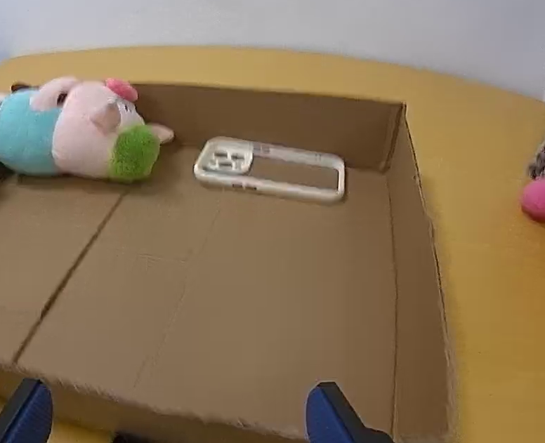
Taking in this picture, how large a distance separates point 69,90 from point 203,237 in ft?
0.65

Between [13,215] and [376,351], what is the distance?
1.149 ft

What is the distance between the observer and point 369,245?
367 mm

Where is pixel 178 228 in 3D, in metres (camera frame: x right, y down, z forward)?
(-0.081, 0.006, 0.368)

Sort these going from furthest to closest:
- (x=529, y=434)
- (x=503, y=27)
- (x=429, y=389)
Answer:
(x=503, y=27)
(x=529, y=434)
(x=429, y=389)

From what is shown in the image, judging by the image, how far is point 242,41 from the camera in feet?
2.85

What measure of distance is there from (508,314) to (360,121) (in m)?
0.23

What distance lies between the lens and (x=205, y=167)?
43.0 cm

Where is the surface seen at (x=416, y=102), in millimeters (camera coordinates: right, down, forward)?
(242, -195, 669)

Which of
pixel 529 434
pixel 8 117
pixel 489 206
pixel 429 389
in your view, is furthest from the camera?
pixel 489 206

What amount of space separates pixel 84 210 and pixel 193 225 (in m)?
0.11

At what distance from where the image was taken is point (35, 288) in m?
0.30

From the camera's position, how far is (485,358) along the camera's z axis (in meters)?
0.29

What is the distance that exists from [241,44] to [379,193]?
0.58 meters

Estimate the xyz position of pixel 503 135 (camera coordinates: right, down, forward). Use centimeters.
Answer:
(37.6, -14.3, 61.3)

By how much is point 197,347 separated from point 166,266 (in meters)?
0.08

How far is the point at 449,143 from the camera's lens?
0.56 m

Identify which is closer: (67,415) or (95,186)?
(67,415)

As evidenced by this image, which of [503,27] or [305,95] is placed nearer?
[305,95]

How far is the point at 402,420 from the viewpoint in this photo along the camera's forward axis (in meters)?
0.23

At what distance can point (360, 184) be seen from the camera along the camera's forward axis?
439 millimetres

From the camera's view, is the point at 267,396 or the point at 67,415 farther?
the point at 267,396

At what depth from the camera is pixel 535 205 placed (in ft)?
1.41
